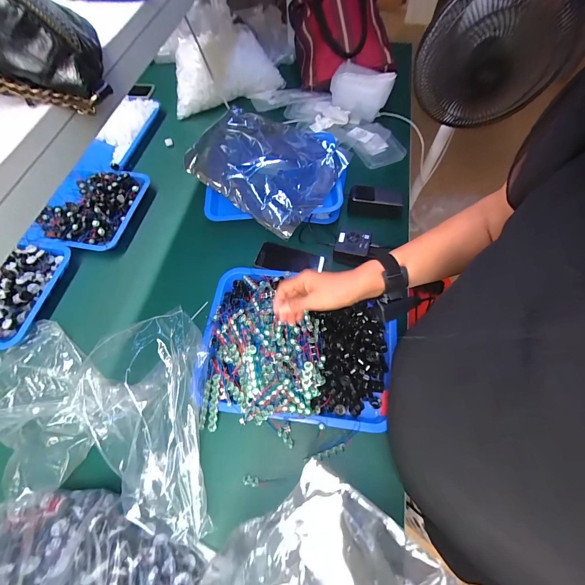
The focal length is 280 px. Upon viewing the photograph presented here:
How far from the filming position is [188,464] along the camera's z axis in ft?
1.49

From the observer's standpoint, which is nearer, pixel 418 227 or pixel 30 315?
pixel 30 315

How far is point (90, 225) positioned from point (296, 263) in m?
0.51

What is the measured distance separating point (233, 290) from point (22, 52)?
45.9cm

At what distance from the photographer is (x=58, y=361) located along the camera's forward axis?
0.59 meters

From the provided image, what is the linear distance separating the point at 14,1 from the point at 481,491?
54.6 cm

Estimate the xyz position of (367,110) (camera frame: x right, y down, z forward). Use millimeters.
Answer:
(226, -549, 858)

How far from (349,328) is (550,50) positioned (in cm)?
70.4

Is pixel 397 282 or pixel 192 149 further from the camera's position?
pixel 192 149

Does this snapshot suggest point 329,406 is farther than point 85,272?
No

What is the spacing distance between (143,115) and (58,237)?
446 mm

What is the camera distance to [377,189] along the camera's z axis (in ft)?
2.34

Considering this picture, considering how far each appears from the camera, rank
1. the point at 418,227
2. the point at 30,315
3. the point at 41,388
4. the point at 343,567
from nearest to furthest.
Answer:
the point at 343,567
the point at 41,388
the point at 30,315
the point at 418,227

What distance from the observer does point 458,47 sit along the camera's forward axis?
2.067 feet

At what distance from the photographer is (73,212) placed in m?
0.70

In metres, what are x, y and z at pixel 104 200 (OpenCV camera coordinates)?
(-0.466, -0.229, 0.707)

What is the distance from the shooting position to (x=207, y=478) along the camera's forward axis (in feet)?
1.58

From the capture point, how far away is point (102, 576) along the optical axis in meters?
0.38

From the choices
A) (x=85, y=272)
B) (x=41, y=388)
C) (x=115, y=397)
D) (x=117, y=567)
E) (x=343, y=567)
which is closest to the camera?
(x=343, y=567)

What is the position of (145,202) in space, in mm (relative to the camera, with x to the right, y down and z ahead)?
(-407, -250, 788)

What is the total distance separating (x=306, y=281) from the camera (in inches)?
16.90

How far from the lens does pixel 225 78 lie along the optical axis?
0.79 metres

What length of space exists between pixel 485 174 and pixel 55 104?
1.75 meters
